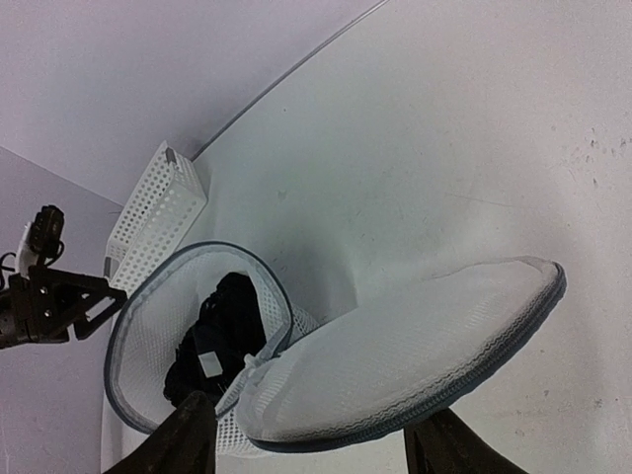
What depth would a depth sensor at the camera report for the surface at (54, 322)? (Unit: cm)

23.5

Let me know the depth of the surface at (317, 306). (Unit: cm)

31.7

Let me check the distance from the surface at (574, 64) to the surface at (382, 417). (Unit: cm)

31.9

